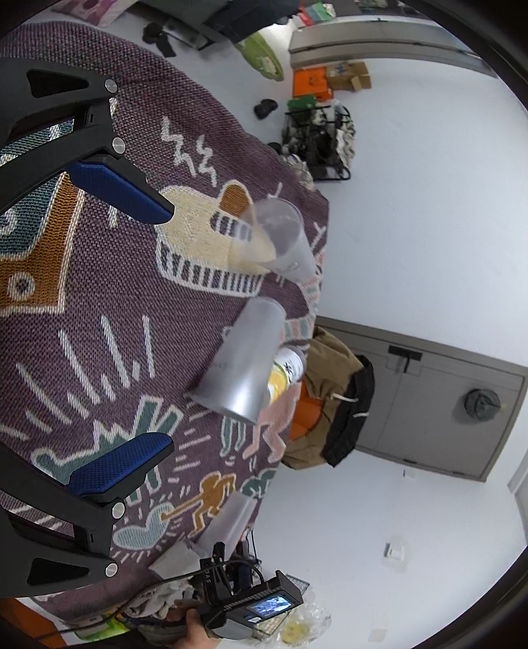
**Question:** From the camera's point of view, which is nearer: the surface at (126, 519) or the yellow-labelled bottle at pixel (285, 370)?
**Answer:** The surface at (126, 519) is closer.

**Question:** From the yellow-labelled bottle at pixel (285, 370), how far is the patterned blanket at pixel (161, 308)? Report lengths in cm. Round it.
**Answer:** My estimate is 21 cm.

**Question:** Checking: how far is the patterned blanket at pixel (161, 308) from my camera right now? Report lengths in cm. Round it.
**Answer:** Its depth is about 23 cm.

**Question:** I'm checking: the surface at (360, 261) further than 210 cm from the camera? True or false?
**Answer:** false

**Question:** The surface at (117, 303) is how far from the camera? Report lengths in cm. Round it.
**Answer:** The surface at (117, 303) sits about 19 cm away.

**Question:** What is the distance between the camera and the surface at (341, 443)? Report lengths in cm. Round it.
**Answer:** About 94 cm.

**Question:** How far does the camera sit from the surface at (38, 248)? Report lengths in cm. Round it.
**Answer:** 12 cm from the camera.

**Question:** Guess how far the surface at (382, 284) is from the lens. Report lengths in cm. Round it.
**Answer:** 144 cm, roughly.

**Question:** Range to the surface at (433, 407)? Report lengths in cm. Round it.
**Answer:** 124 cm.

